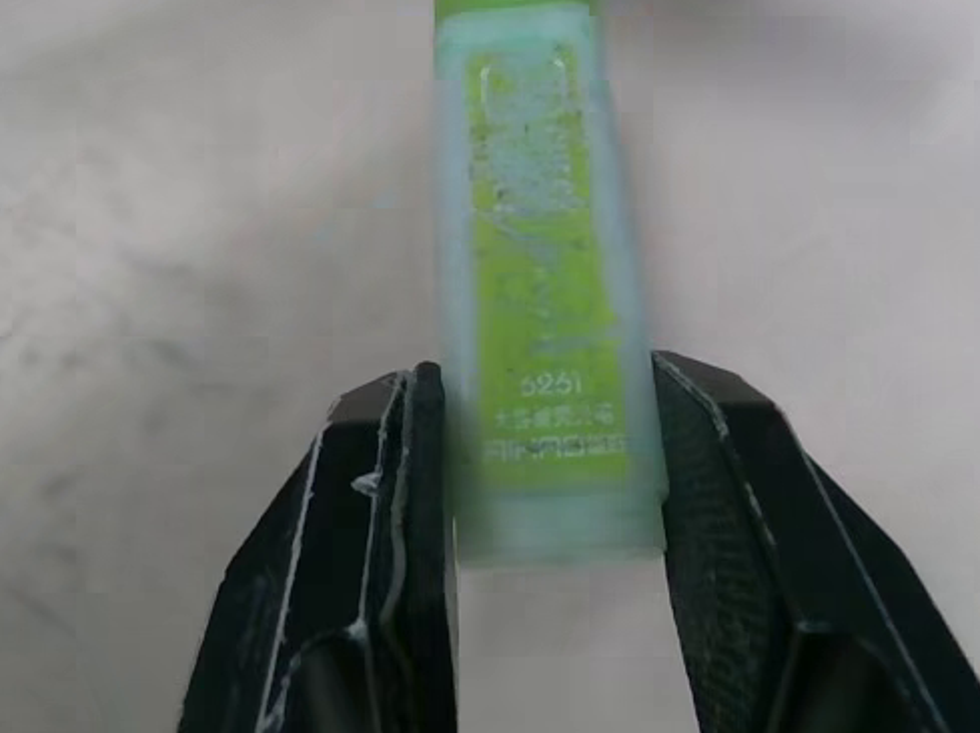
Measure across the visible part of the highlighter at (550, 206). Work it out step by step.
Real span ≈ 2.3 cm
Endpoints: (438, 214), (626, 201)
Span in the image = √((626 − 438)² + (214 − 201)²) = 188 px
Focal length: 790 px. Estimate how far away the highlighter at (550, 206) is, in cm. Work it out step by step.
Distance = focal length × real span ÷ span in the image = 790 × 2.3 ÷ 188 = 9.7 cm
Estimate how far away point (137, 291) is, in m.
0.154
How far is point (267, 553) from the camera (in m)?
0.064
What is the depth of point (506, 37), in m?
0.105
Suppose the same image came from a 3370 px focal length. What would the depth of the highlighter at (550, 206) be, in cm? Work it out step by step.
Distance = focal length × real span ÷ span in the image = 3370 × 2.3 ÷ 188 = 41.2 cm
